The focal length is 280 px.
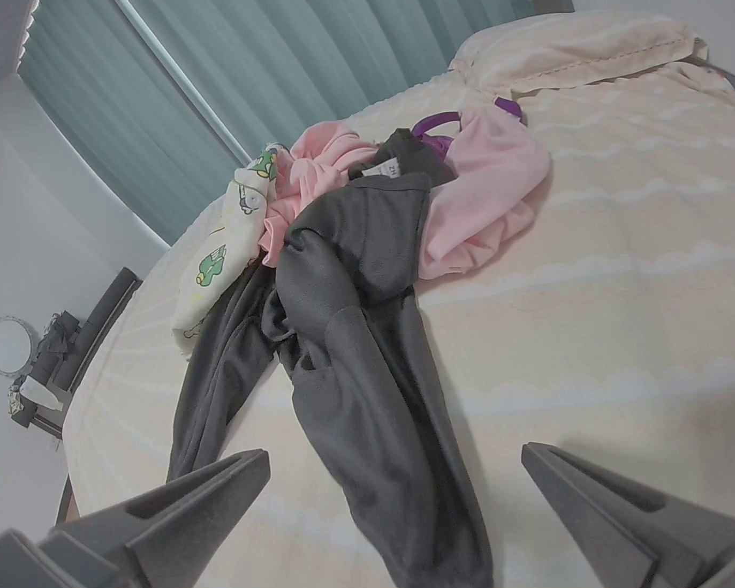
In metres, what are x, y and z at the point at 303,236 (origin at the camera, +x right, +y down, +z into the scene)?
(-0.055, -0.048, 0.233)

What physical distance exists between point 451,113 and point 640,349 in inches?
12.38

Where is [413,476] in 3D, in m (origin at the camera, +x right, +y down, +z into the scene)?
(0.018, 0.077, 0.102)

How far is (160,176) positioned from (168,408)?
2.383 metres

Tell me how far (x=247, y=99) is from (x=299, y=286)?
5.592 ft

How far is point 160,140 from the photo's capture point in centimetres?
160.8

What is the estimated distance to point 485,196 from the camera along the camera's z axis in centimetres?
18.5

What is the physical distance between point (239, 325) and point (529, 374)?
0.783ft

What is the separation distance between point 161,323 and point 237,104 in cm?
144.3

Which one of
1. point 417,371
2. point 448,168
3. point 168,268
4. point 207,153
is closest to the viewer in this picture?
point 417,371

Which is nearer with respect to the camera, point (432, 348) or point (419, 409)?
point (419, 409)

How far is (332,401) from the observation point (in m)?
0.146

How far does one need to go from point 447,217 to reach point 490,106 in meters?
0.327

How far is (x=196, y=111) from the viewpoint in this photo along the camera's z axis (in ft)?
4.621

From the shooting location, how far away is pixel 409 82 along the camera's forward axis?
1.140 m

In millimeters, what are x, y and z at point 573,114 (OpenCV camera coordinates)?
(255, -233, 263)

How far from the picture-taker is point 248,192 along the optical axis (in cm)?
25.3

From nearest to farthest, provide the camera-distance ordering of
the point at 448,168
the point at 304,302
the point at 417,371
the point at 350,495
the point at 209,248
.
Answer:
the point at 350,495 < the point at 417,371 < the point at 304,302 < the point at 448,168 < the point at 209,248

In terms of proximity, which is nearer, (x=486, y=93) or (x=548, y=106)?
(x=548, y=106)

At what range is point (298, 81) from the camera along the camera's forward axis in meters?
1.230

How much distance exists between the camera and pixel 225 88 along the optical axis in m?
1.291

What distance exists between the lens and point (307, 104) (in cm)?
132.4

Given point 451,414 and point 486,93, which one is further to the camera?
point 486,93
